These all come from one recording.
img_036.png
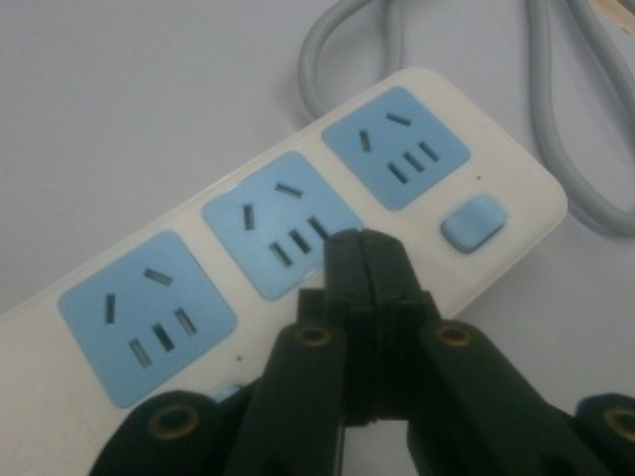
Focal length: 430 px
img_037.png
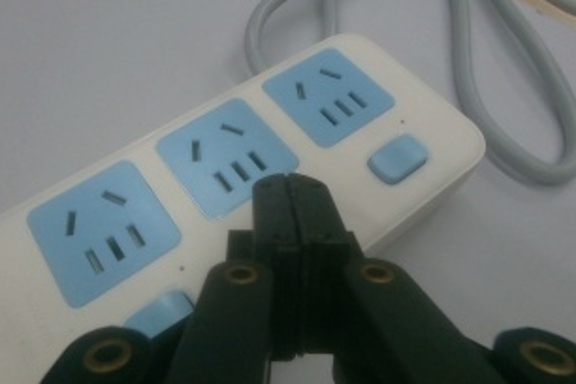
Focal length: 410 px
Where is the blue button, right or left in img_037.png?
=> Right.
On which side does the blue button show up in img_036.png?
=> Right.
